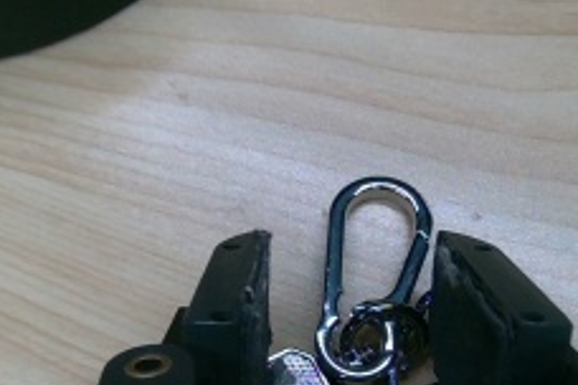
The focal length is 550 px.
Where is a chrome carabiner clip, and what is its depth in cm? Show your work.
Position in the image: (384, 330)
Endpoints: (324, 279), (413, 289)
Span in pixels = √((413 − 324)² + (289 − 279)²) = 90 px
Actual span ≈ 1.9 cm
Depth = focal length × actual span ÷ span in pixels = 550 × 1.9 ÷ 90 = 11.6 cm
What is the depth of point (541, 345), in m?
0.069
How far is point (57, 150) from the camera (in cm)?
13.0
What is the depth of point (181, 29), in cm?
14.0
